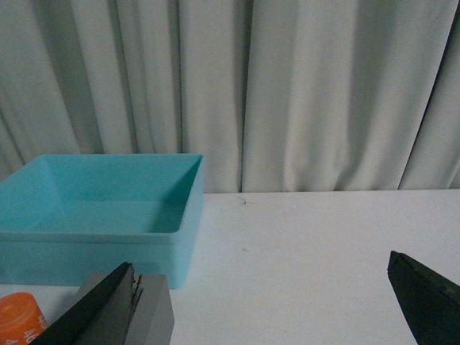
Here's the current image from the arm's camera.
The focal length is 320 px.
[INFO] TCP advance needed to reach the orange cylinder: 0.122 metres
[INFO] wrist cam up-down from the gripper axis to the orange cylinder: down by 0.187 metres
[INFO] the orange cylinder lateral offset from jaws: left by 0.209 metres
